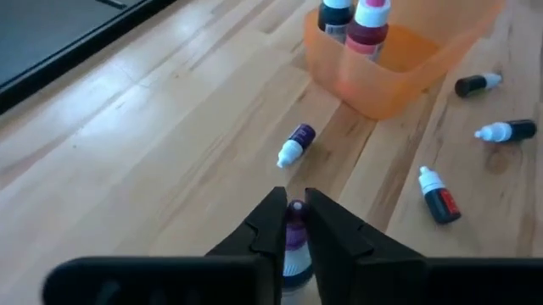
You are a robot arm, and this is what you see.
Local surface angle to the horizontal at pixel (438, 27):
73°
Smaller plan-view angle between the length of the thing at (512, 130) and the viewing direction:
88°
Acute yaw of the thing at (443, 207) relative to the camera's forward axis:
6°
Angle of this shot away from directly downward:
34°
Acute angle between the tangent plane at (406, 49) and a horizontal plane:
0°
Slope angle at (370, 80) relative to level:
87°
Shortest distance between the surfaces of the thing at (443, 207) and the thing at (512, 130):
3 inches
